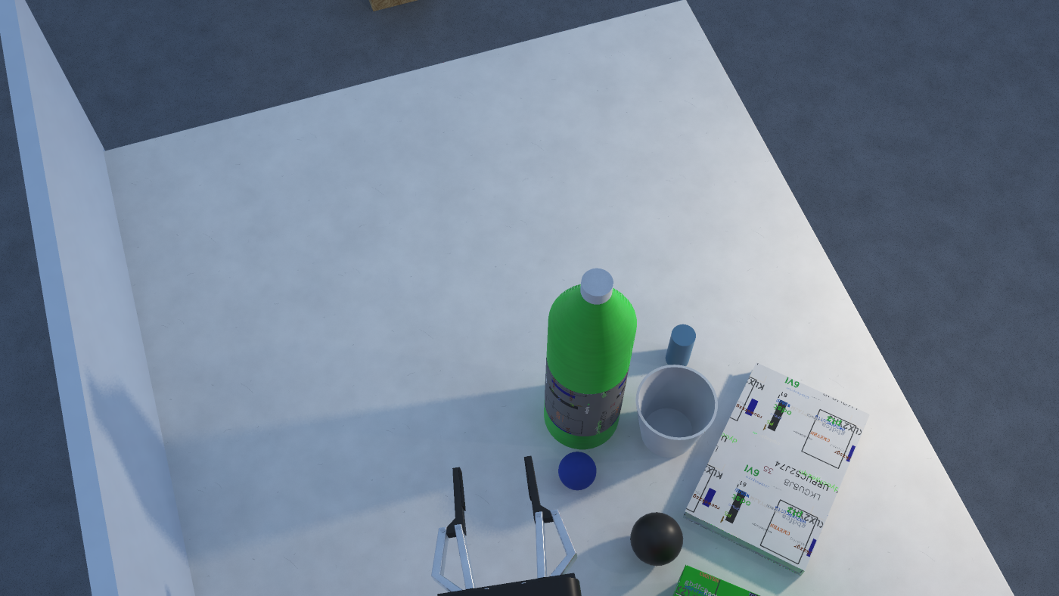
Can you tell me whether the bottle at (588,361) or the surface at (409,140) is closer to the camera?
The bottle at (588,361).
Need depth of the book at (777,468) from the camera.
1.28 meters.
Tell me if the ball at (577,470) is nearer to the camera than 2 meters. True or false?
True.
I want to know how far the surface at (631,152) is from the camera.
1.52 meters.
